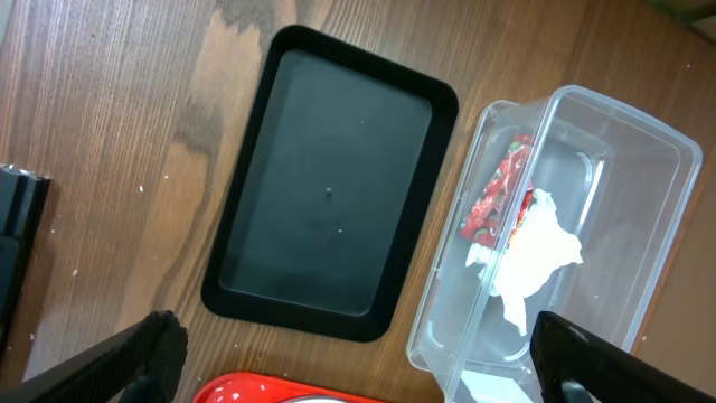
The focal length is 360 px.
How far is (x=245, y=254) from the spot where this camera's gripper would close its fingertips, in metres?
0.292

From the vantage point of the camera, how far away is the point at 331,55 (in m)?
0.353

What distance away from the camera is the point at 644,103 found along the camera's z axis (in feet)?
1.497

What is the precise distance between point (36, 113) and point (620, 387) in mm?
418

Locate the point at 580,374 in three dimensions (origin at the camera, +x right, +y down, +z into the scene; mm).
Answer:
(46, 36, 75)

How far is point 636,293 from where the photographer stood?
369 millimetres

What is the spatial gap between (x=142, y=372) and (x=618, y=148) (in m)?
0.484

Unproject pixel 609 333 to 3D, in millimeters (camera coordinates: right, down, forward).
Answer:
(266, 140, 384)

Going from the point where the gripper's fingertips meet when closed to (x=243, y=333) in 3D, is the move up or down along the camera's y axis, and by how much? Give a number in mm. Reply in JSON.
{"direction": "down", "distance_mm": 101}

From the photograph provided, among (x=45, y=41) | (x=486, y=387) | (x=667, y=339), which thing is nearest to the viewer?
(x=45, y=41)

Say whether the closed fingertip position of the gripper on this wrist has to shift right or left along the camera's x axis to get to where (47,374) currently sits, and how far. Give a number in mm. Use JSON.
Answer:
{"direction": "left", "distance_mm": 53}

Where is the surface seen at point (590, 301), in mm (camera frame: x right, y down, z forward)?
(268, 116, 420)

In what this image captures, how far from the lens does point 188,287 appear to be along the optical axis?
0.354 metres

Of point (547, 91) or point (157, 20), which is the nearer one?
point (157, 20)

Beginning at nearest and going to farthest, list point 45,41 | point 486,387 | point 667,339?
point 45,41, point 486,387, point 667,339

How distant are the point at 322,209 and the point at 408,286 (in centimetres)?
13.3

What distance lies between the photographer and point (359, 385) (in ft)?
1.358

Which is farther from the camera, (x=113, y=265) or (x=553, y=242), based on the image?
(x=553, y=242)

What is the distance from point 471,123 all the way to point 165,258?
0.345 metres

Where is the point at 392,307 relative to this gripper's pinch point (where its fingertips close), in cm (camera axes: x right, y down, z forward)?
(3.7, 8.4, 31.2)

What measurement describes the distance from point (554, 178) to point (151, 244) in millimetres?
443

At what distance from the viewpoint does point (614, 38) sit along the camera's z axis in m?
0.433

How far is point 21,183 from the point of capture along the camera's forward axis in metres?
0.300

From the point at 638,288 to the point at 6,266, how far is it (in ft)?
1.919

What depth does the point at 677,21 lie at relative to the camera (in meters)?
0.452

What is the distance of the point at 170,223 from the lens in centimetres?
34.3
